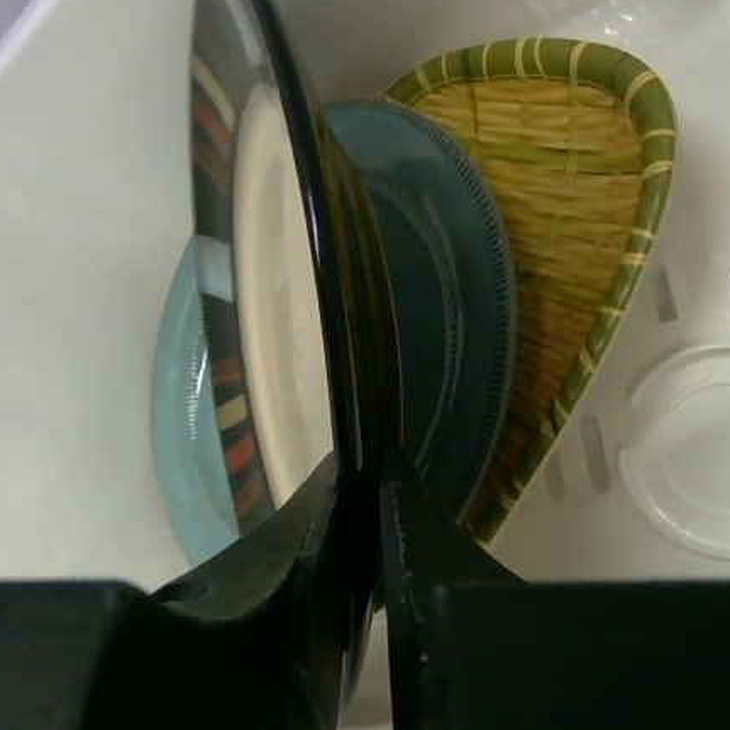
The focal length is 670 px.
[INFO] the yellow woven scoop approach-axis distance ahead of gripper: 5.3 inches.
[INFO] the yellow woven scoop lateral offset from jaws: 2.6 inches right.
